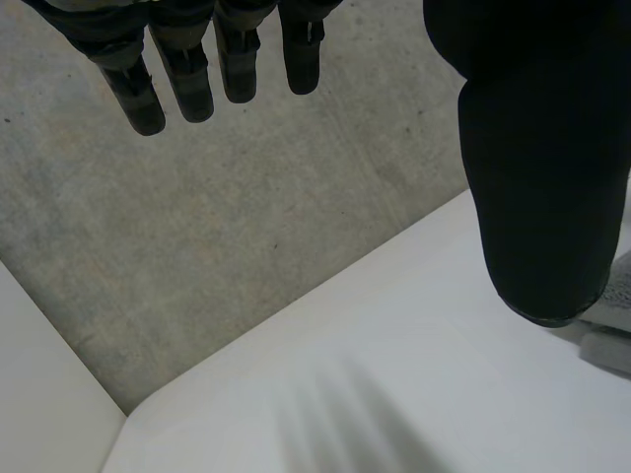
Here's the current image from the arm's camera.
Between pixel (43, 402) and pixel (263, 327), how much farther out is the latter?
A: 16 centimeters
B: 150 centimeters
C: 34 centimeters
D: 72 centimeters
A
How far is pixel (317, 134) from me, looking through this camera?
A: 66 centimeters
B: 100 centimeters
A
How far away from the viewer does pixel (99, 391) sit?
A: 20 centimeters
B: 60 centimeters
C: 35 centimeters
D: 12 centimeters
B
